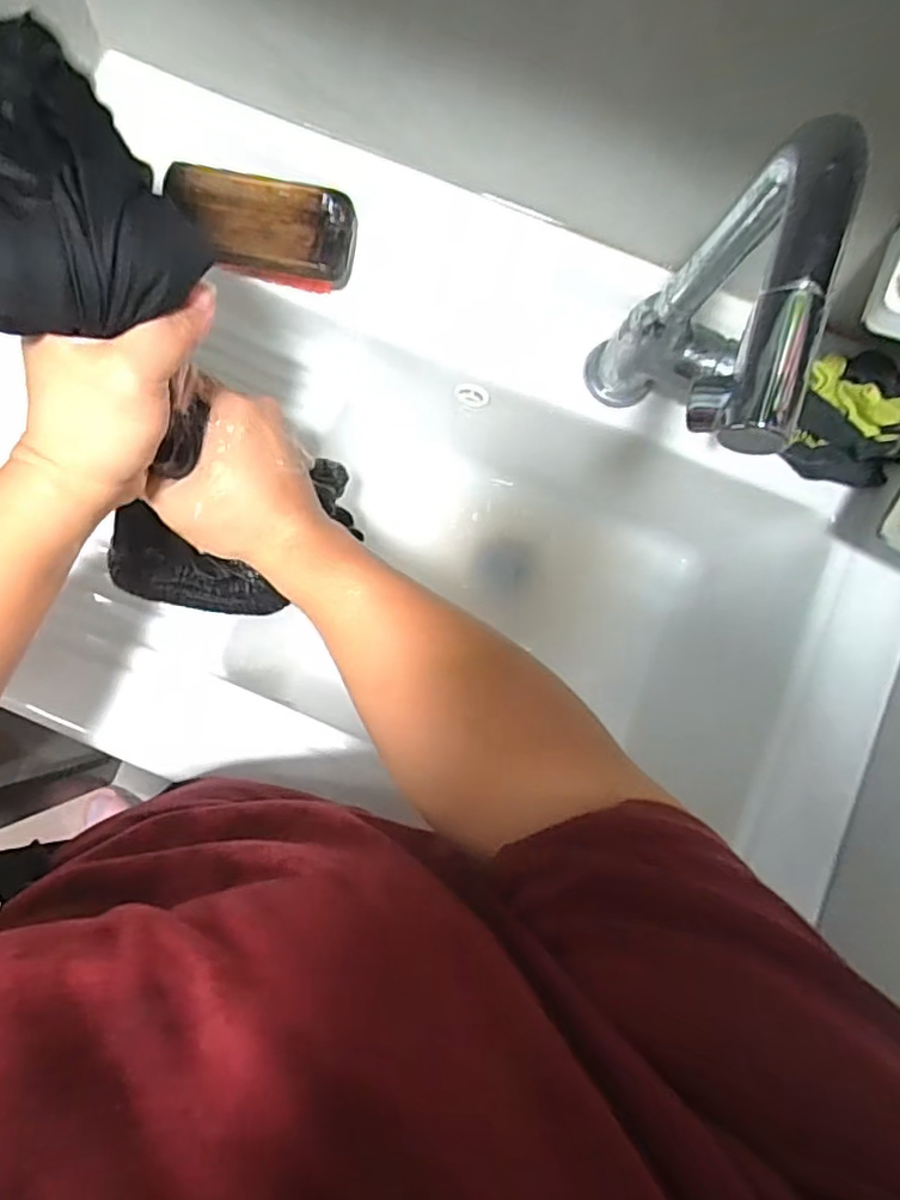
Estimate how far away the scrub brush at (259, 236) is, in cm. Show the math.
Edges: (162, 191), (357, 227)
True span across the view ~ 14.4 cm
Apparent span = sqrt((357 - 162)**2 + (227 - 191)**2) = 198 px
Focal length ~ 690 px
Depth = focal length * true span / apparent span = 690 * 14.4 / 198 = 50.2 cm
